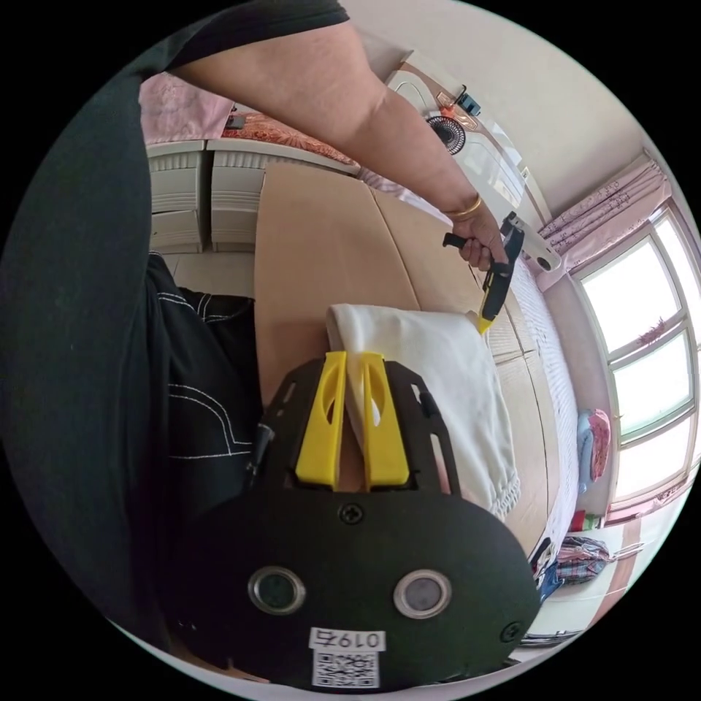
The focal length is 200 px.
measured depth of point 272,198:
387 mm.
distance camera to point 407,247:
558 mm.
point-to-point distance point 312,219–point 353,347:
354 mm.
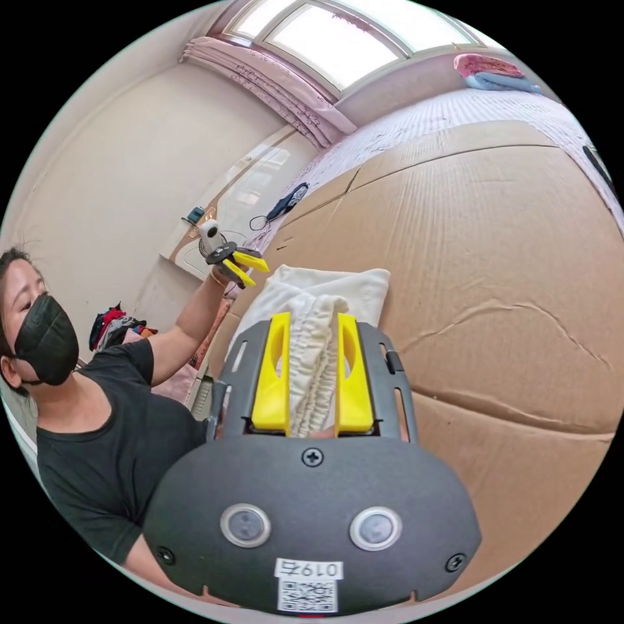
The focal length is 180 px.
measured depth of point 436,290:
262 mm.
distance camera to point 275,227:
1453 mm.
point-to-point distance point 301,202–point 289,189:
988 mm.
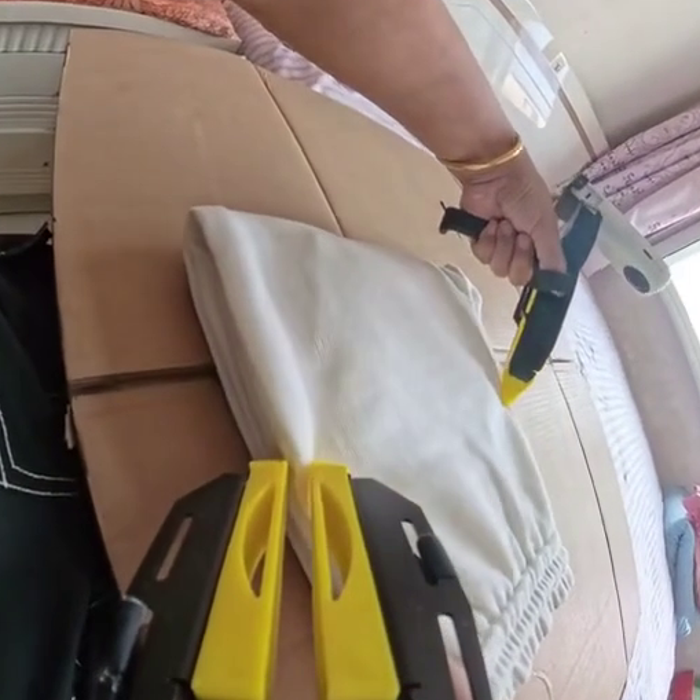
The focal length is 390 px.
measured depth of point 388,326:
364 mm.
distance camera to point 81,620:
172 mm.
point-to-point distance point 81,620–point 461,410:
381 mm.
